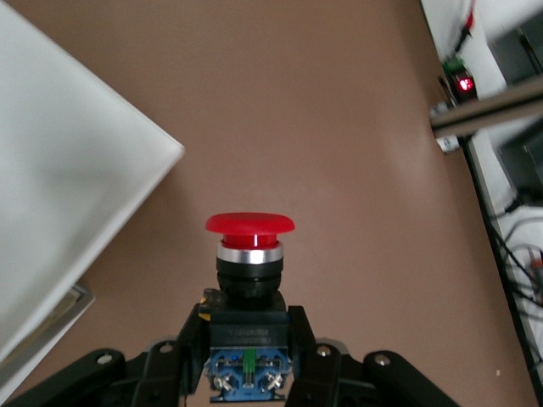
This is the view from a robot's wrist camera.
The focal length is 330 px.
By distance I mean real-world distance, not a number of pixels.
direct distance the point at <315, 326>–the point at <55, 58>: 46.6 centimeters
depth reading for the point at <367, 25>: 50.2 centimeters
sensor-to-point at <315, 326> distance: 50.4 centimeters
distance camera to the point at <65, 393>: 9.4 centimeters
the point at <367, 103> distance to camera: 50.6 centimeters
